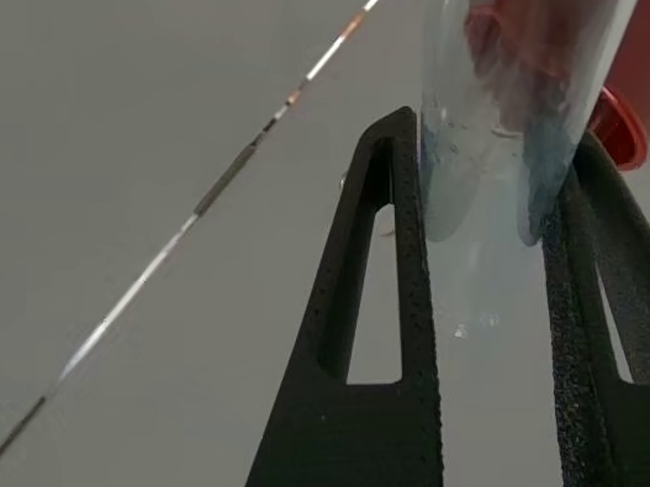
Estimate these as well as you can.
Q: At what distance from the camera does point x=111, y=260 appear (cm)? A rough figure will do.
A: 42 cm.
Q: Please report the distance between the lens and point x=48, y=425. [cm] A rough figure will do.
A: 43 cm.
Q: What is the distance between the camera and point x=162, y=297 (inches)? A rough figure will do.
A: 17 in.
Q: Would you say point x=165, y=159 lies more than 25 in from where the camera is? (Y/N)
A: N.
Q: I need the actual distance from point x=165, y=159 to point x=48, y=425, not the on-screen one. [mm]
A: 146 mm.
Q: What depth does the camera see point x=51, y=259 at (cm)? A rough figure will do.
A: 41 cm.
